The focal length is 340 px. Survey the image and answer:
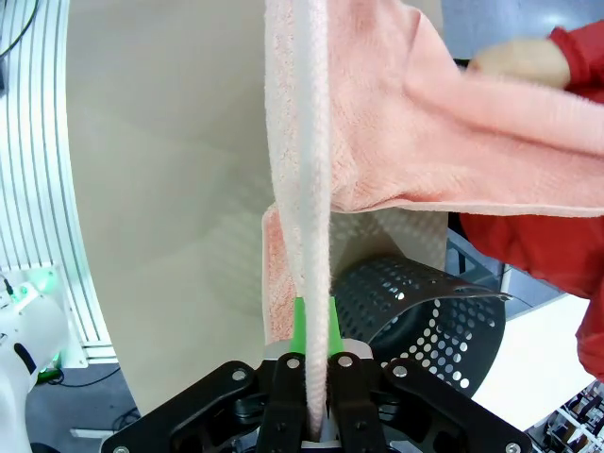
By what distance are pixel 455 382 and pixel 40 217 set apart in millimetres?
803

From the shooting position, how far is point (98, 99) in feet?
1.271

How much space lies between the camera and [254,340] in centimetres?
53.8

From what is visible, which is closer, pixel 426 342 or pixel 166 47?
pixel 166 47

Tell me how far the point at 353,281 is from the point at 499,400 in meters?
0.719

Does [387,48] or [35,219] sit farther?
[35,219]

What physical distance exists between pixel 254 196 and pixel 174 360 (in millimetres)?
303

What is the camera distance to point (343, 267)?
21.28 inches

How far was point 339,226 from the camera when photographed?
52.2 cm

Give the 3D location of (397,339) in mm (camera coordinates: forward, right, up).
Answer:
(594, 174, -196)

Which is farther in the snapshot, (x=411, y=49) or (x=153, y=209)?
(x=153, y=209)

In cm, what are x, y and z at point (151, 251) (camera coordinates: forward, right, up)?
(46.2, -22.1, -2.6)

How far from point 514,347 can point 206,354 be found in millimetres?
754

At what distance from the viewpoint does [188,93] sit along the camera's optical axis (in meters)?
0.419

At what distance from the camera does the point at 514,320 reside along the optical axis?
707 millimetres

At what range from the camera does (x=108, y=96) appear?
0.390 m

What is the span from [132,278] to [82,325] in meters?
0.277

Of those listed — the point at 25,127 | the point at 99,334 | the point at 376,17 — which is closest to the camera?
the point at 376,17

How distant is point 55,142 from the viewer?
49.7cm

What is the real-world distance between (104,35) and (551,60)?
23.46 inches

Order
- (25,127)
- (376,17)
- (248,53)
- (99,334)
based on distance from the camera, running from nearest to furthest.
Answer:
(376,17)
(248,53)
(25,127)
(99,334)

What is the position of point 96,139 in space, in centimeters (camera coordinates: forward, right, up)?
(40.1, -28.8, 13.1)

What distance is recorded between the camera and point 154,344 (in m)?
0.499
